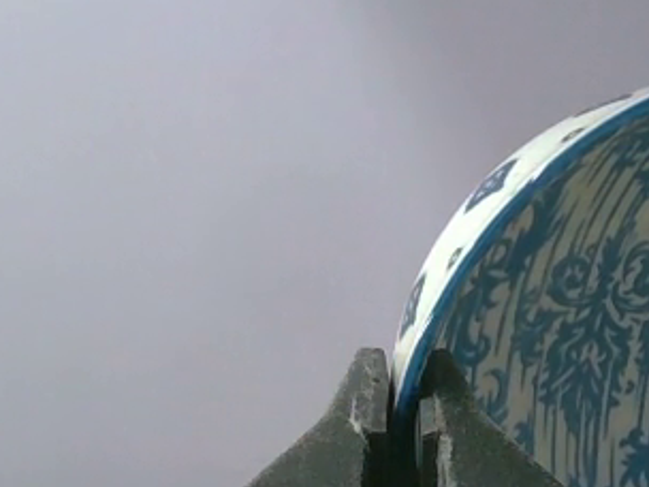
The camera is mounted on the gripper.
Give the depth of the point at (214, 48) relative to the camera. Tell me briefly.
Along the camera's viewing axis, the point at (214, 48) is 73.3 centimeters out.

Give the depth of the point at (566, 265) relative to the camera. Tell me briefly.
Along the camera's viewing axis, the point at (566, 265) is 16.1 centimeters out.

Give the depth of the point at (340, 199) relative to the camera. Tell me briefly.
Along the camera's viewing axis, the point at (340, 199) is 72.2 centimeters out.

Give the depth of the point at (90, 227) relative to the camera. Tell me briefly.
Along the camera's viewing axis, the point at (90, 227) is 75.7 centimeters out.

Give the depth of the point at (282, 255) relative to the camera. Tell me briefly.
Along the camera's viewing axis, the point at (282, 255) is 73.2 centimeters out.

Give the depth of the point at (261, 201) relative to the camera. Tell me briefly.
Along the camera's viewing axis, the point at (261, 201) is 73.3 centimeters out.

